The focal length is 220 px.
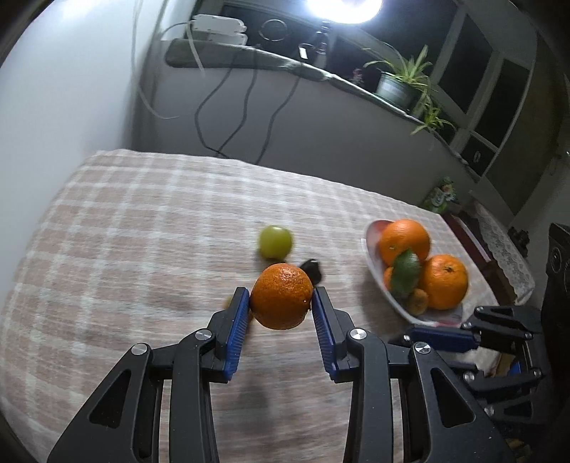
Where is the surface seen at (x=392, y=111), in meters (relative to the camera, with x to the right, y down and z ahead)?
(0.361, -0.407, 0.558)

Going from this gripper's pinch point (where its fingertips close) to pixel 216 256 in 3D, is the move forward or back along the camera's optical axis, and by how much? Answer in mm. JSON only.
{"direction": "forward", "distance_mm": 64}

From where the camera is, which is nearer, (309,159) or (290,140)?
(290,140)

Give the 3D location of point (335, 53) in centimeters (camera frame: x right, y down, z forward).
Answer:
(32.6, -110.0, 94.0)

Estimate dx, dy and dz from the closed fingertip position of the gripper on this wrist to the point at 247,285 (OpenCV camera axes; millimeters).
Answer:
(-28, 7, 54)

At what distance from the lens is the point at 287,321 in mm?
113

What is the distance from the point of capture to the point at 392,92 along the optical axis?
1.856 ft

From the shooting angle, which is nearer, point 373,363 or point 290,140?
point 373,363

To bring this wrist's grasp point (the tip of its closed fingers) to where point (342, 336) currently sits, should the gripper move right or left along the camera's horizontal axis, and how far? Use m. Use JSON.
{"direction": "right", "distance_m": 0.024}

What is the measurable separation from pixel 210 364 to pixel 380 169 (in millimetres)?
822

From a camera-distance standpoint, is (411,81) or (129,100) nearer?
(129,100)

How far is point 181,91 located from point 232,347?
1.901ft

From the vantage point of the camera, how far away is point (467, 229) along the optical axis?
2.609ft

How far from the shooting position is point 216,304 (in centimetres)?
16.1

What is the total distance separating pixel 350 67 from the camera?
3.298 ft

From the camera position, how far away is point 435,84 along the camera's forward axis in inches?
42.37

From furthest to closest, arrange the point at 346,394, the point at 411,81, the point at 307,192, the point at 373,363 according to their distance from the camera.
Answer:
the point at 411,81 > the point at 307,192 > the point at 346,394 > the point at 373,363

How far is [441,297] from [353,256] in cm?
12.1

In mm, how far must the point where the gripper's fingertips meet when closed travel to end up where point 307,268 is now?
68

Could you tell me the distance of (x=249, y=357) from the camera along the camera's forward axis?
0.139 metres

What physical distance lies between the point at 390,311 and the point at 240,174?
0.870 ft

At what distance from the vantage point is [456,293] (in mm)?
182

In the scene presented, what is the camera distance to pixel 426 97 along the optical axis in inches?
18.86

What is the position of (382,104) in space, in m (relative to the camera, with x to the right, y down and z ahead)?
(0.315, -0.412, 0.540)

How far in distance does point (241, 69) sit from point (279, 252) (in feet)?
1.556

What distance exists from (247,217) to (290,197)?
85 millimetres

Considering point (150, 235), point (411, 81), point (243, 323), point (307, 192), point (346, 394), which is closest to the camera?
point (243, 323)
